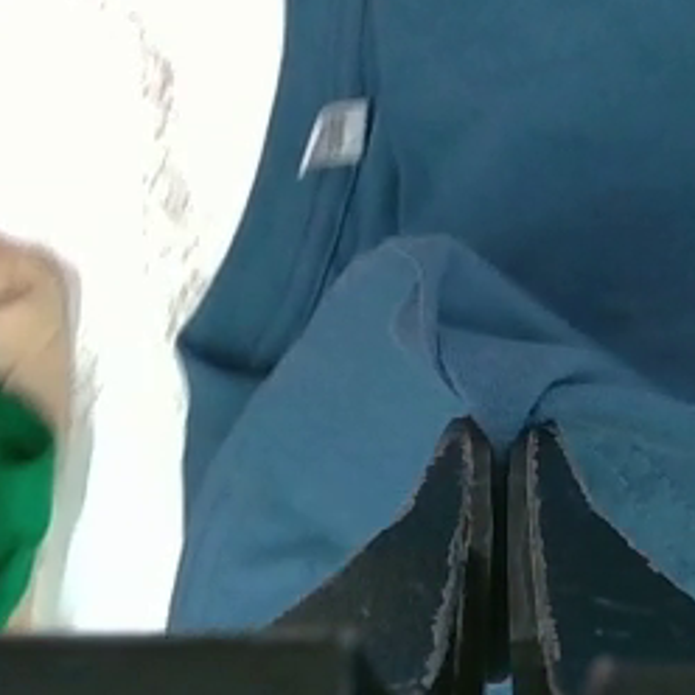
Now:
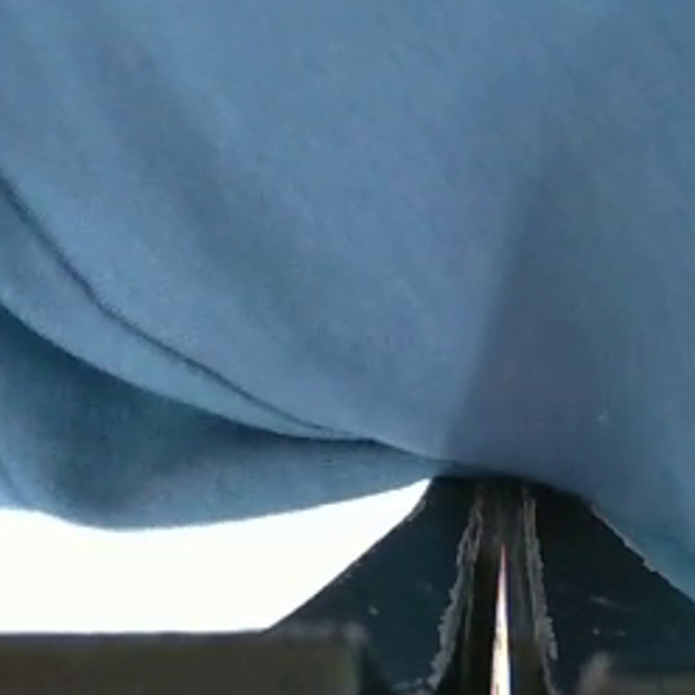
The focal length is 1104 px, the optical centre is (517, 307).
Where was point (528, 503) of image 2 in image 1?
on the gripper
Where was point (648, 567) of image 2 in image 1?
on the gripper
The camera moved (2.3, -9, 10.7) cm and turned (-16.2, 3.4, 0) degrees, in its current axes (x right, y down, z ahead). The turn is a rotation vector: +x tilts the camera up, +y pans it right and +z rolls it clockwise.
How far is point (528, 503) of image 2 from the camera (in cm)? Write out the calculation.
Same point in image 1: it moves with the camera, so can't triangulate
Estimated depth: about 11.0 cm
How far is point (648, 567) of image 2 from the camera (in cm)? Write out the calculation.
Same point in image 1: it moves with the camera, so can't triangulate
Estimated depth: about 9.4 cm
